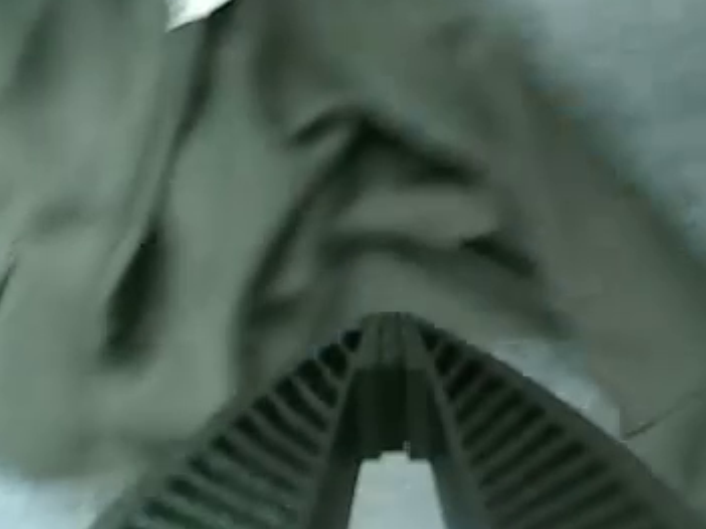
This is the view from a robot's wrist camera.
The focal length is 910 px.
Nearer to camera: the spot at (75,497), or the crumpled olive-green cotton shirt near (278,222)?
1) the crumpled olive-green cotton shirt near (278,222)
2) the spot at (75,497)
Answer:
1) the crumpled olive-green cotton shirt near (278,222)
